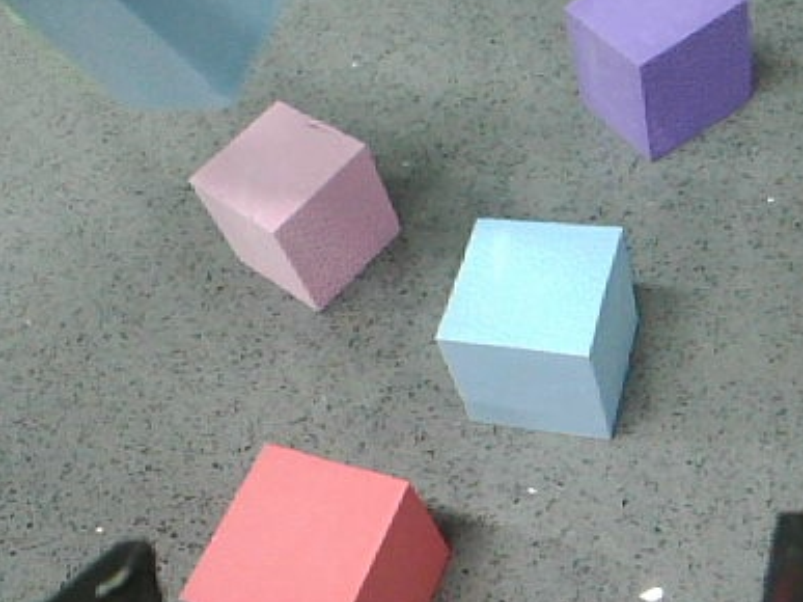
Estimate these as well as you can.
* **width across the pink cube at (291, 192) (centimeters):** 8.3
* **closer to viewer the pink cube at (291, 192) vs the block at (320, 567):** block
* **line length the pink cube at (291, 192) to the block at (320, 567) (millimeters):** 178
